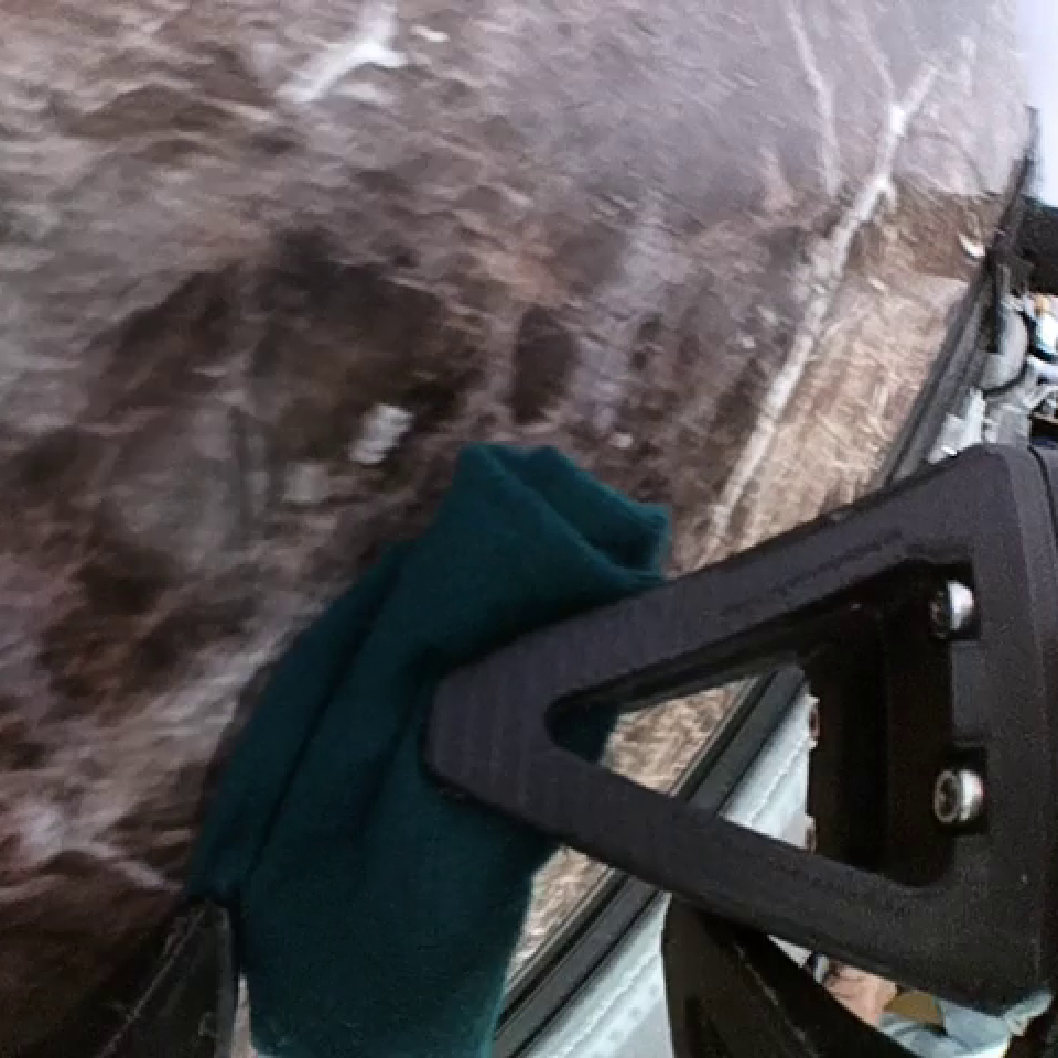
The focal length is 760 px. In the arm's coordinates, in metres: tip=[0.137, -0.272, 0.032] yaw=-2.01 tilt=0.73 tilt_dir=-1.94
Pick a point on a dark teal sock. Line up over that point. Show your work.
Dark teal sock: pixel (375, 891)
Where the gripper would land: (450, 926)
Error right in the picture ≈ -0.006 m
Error up in the picture ≈ 0.005 m
Picture right, in the arm's axes = (cos(yaw), sin(yaw)) = (cos(-2.01), sin(-2.01)) = (-0.425, -0.905)
Picture up, in the arm's axes = (-sin(yaw), cos(yaw)) = (0.905, -0.425)
Move = error right × picture right + error up × picture up = -0.006 × (-0.425, -0.905) + 0.005 × (0.905, -0.425) = (0.007, 0.003) m
Target = tip + move = (0.137, -0.272) + (0.007, 0.003) = (0.144, -0.269) m
Distance to move = √(0.007² + 0.003²) = 0.008 m
Lined up to begin with (within 0.02 m)? 0.008 < 0.02, so yes
